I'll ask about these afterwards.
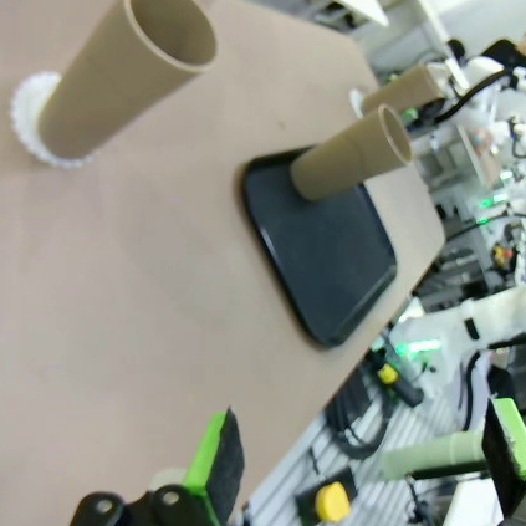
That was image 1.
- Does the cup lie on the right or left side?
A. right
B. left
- A.
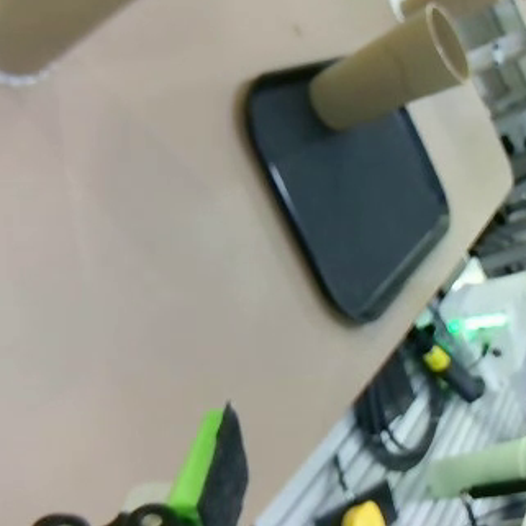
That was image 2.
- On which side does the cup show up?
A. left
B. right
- B.
